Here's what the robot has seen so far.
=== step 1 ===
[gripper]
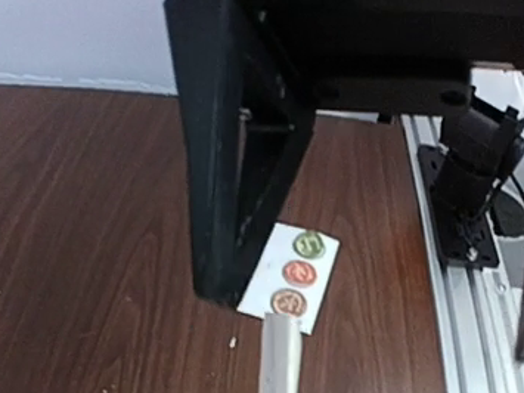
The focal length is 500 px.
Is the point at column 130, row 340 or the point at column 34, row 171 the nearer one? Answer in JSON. {"estimate": "point at column 130, row 340"}
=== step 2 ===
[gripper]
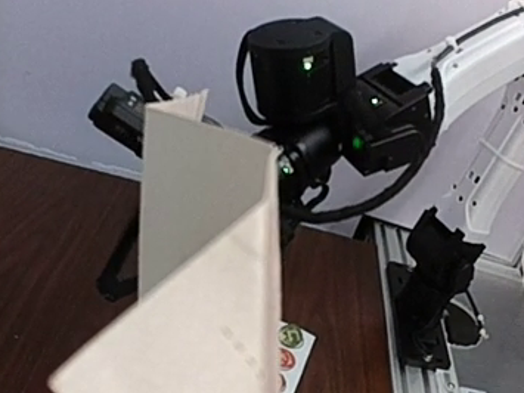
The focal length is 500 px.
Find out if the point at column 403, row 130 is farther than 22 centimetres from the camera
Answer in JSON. {"estimate": true}
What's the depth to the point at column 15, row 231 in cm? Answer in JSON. {"estimate_cm": 58.9}
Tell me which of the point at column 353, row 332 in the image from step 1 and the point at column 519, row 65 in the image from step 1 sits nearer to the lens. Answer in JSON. {"estimate": "point at column 519, row 65 in the image from step 1"}
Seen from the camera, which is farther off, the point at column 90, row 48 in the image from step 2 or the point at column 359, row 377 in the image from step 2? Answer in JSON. {"estimate": "point at column 90, row 48 in the image from step 2"}
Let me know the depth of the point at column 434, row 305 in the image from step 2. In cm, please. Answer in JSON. {"estimate_cm": 58.4}
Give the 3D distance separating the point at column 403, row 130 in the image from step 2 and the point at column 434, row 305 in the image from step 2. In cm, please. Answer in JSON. {"estimate_cm": 30.6}
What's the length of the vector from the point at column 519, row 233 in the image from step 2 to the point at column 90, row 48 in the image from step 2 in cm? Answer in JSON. {"estimate_cm": 77.3}
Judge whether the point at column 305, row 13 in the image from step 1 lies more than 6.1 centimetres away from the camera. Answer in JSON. {"estimate": true}
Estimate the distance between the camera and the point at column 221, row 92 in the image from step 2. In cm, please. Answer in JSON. {"estimate_cm": 74.0}
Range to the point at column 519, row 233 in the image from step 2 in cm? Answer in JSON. {"estimate_cm": 78.5}
